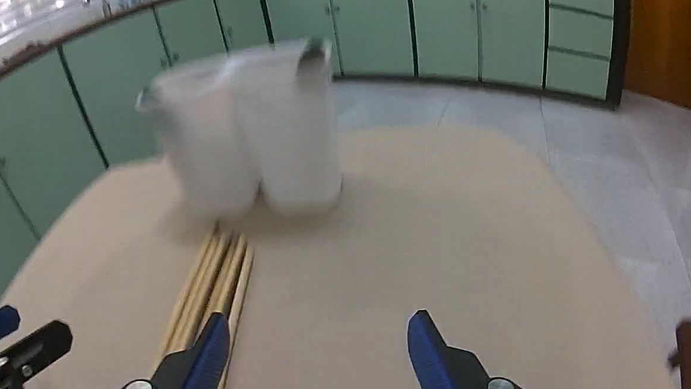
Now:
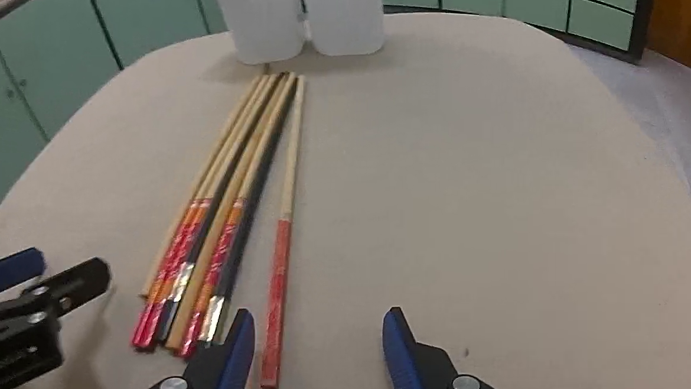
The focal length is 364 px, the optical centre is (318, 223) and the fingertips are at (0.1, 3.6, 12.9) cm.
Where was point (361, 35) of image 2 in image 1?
[313, 185]
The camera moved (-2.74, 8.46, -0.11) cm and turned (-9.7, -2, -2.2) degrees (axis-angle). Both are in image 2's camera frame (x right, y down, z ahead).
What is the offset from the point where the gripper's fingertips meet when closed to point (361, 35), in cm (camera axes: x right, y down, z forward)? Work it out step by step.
Match in image 1: (313, 185)
Lens distortion: too large to triangulate
Depth ~ 27.8 cm
Right of the camera ~ 3.6 cm
Down from the camera ~ -16.0 cm
Offset = (right, down, depth) - fingertips = (3.6, -16.0, 27.8) - (0.1, 3.6, 12.9) = (3.5, -19.6, 14.9) cm
Would closing now pinch that exact spot? no
